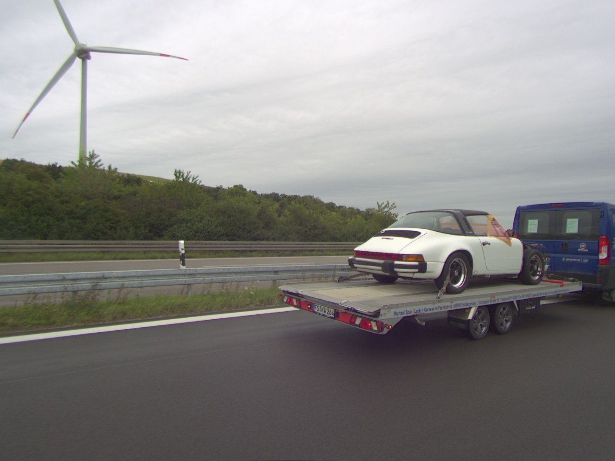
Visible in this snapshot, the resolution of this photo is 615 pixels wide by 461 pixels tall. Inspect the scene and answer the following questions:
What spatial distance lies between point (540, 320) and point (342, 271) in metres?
4.40

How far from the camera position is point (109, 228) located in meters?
21.7

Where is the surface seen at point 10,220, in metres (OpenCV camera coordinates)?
(-14.87, -0.50, 18.45)

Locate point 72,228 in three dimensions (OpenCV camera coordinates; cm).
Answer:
(-1285, -12, 2025)

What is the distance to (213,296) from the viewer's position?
4.74 metres

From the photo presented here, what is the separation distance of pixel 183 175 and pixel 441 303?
86.2 ft

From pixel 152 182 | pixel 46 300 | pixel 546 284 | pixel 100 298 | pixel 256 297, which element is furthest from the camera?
pixel 152 182

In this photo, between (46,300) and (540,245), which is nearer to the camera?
(46,300)

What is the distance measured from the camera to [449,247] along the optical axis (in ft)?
18.4

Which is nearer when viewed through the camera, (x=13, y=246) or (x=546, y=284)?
(x=546, y=284)

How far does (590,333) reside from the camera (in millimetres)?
5874

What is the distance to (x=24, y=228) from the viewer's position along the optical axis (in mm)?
18808

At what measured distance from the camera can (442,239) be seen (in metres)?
5.51

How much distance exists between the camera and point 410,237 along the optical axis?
520 cm

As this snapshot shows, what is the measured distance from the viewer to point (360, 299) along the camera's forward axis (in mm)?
4752

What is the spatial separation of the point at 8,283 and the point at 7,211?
16.6 metres

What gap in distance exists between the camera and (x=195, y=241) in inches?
842

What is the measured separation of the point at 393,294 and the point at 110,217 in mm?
21762

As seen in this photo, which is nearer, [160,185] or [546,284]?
[546,284]

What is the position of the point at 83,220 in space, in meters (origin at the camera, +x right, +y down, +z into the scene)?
(-12.92, -0.56, 21.38)

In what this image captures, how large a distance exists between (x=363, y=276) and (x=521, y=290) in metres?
3.15

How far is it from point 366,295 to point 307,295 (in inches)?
29.2

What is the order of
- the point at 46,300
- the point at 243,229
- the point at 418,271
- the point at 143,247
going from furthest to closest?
1. the point at 243,229
2. the point at 143,247
3. the point at 46,300
4. the point at 418,271
